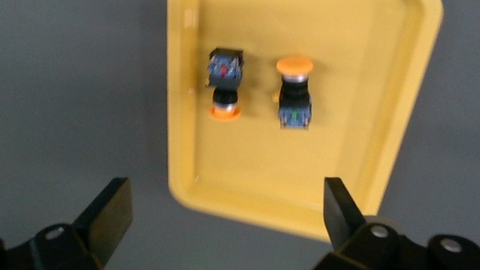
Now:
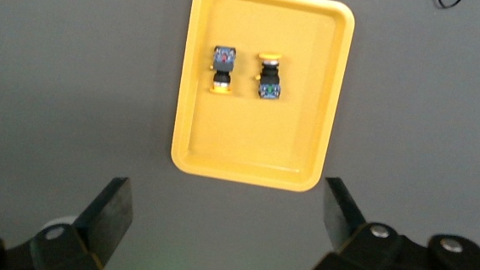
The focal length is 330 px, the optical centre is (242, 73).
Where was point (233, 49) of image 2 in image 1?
[237, 55]
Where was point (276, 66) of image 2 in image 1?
[304, 83]
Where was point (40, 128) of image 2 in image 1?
[23, 144]
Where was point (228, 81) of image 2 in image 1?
[233, 101]
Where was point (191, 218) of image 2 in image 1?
[205, 250]
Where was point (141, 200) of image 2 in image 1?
[145, 226]
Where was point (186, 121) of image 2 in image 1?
[183, 149]
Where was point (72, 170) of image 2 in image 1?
[66, 189]
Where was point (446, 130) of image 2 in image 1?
out of view
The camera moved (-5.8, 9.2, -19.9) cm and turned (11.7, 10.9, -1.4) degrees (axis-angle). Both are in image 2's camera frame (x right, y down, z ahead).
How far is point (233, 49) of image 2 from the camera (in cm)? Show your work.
Same point in image 1: (237, 55)
Lens distortion: small
Corrected for the turn = (237, 55) rotated by (-11.7, -10.9, 1.4) degrees = (172, 122)
Parallax in y = 122 - 49 = 73 px
Pixels from centre = 122 - 73 = 49 px
Depth = (focal length * move down - pixels from centre * move ahead) / parallax = (330 * 9.2 - 49 * (-19.9)) / 73 = (3036 - (-975.1)) / 73 = 4011.1 / 73 = 54.9 cm
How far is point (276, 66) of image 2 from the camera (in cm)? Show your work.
Same point in image 1: (304, 83)
Lens distortion: small
Corrected for the turn = (304, 83) rotated by (-11.7, -10.9, 1.4) degrees = (240, 152)
Parallax in y = 152 - 66 = 86 px
Pixels from centre = 152 - 73 = 79 px
Depth = (focal length * move down - pixels from centre * move ahead) / parallax = (330 * 9.2 - 79 * (-19.9)) / 86 = (3036 - (-1572.1)) / 86 = 4608.1 / 86 = 53.6 cm
